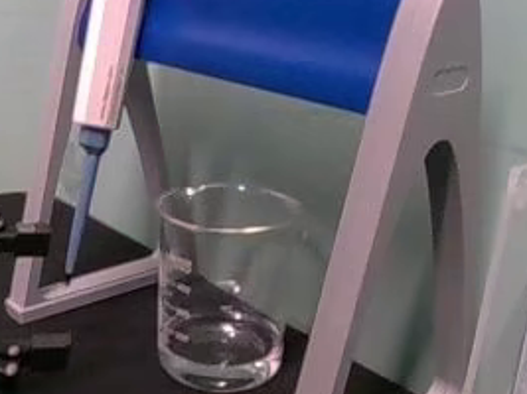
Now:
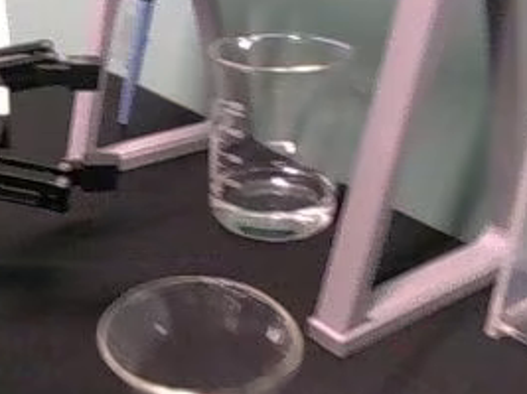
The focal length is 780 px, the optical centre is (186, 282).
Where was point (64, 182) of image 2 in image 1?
[12, 368]
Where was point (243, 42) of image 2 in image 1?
[189, 191]
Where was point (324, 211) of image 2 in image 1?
[272, 359]
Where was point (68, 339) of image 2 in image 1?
out of view
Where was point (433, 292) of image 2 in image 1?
out of view
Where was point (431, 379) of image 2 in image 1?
out of view
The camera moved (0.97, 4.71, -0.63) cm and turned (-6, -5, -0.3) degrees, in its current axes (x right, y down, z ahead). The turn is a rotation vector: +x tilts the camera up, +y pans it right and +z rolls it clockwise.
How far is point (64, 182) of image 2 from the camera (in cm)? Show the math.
In image 1: (12, 368)
Lens distortion: small
Without the rotation = (12, 368) rotated by (6, 5, 0.3) degrees = (83, 285)
Shift in y = 285 - 182 = 103 px
Pixels from centre = 285 - 282 = 3 px
Depth = (focal length * move down - pixels from centre * move ahead) / shift = (780 * 4.71 - 3 * (-0.63)) / 103 = (3673.8 - (-1.89)) / 103 = 3675.69 / 103 = 35.7 cm
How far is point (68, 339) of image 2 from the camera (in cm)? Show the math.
In image 1: out of view, so can't triangulate
Estimated depth ~ 42.1 cm
